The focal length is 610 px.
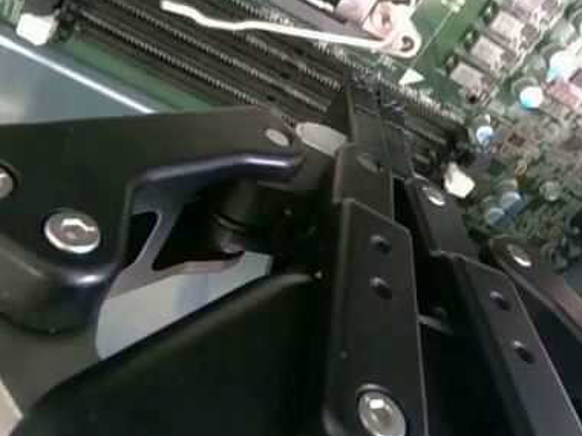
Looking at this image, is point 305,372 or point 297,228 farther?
point 297,228

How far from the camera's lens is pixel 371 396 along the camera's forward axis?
0.066 metres

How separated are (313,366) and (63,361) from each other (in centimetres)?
2.8

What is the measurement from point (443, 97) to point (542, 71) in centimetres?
3.4

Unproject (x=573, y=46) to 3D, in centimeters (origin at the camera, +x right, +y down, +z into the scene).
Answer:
(9.3, -5.6, 19.0)

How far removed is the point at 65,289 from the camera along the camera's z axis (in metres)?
0.069

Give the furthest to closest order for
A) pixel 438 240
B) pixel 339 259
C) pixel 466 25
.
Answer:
pixel 466 25 > pixel 438 240 > pixel 339 259

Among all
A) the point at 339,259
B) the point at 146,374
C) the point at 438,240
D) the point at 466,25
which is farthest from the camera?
the point at 466,25

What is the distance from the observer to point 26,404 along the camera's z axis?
0.216 feet

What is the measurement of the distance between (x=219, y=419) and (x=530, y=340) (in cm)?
4.7

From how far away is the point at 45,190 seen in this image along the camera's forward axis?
7.7 cm

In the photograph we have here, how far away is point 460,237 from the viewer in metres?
0.112

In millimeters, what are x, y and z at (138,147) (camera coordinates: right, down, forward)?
(-23, -11, 92)

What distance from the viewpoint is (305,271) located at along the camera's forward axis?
92 millimetres

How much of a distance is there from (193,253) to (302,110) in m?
0.117

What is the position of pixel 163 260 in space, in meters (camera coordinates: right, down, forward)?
(-0.021, 0.007, 0.103)

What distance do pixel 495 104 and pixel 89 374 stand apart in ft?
0.589

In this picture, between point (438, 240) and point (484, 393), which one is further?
point (438, 240)

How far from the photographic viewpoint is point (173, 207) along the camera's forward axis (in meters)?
0.098

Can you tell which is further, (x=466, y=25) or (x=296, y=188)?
(x=466, y=25)

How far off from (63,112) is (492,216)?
0.157 m

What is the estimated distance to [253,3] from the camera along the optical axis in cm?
19.1

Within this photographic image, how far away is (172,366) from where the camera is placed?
2.66 inches
